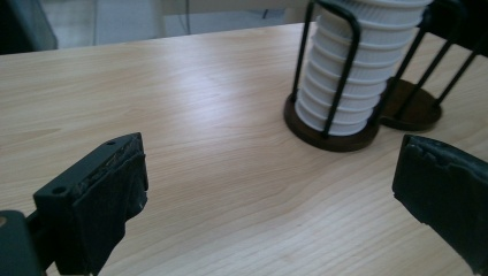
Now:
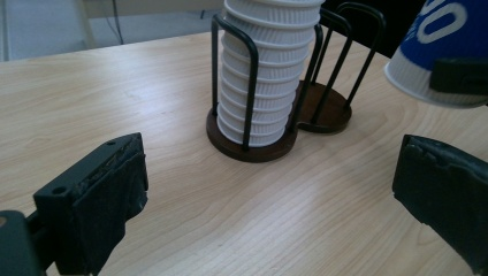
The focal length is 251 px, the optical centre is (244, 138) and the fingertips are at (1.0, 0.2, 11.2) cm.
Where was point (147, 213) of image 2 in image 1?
[227, 185]
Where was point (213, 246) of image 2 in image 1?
[292, 225]
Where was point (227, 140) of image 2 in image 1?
[305, 127]
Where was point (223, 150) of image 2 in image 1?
[301, 135]
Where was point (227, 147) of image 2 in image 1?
[306, 133]
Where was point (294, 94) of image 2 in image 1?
[384, 85]
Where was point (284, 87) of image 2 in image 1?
[379, 73]
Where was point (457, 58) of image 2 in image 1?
out of view
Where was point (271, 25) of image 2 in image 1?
[380, 3]
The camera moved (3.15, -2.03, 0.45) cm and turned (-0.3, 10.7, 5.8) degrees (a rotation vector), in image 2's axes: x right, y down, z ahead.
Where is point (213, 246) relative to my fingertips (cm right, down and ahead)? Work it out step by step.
Same point in image 1: (292, 225)
Lens distortion: small
Without the rotation = (292, 225) rotated by (0.3, -10.7, -5.8) degrees = (253, 219)
Parallax in x = 253 - 213 = 40 px
Pixels from centre = 253 - 244 = 9 px
Depth = (focal length × move right - pixels from centre × move ahead) / parallax = (251 × 3.15 - 9 × 0.45) / 40 = (790.65 - 4.05) / 40 = 786.6 / 40 = 19.7 cm
Right of the camera = (x - centre x) × depth / focal length = (213 - 244) × 19.7 / 251 = -2.4 cm
Down from the camera = (y - centre y) × depth / focal length = (246 - 138) × 19.7 / 251 = 8.5 cm
From the fingertips = (right, down, depth) - fingertips = (-2.4, 8.5, 19.7) - (1.0, 0.2, 11.2) = (-3.4, 8.3, 8.5) cm
Is that point where the fingertips would close? no
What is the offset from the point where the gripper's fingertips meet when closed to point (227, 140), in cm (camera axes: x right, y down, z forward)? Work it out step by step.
Same point in image 1: (305, 127)
Lens distortion: small
Without the rotation = (305, 127) rotated by (0.3, -10.7, -5.8) degrees = (256, 122)
Parallax in x = 256 - 227 = 29 px
Pixels from centre = 256 - 244 = 12 px
Depth = (focal length × move right - pixels from centre × move ahead) / parallax = (251 × 3.15 - 12 × 0.45) / 29 = (790.65 - 5.4) / 29 = 785.25 / 29 = 27.1 cm
Right of the camera = (x - centre x) × depth / focal length = (227 - 244) × 27.1 / 251 = -1.8 cm
Down from the camera = (y - centre y) × depth / focal length = (140 - 138) × 27.1 / 251 = 0.2 cm
From the fingertips = (right, down, depth) - fingertips = (-1.8, 0.2, 27.1) - (1.0, 0.2, 11.2) = (-2.8, 0.0, 15.9) cm
Is that point where the fingertips would close? no
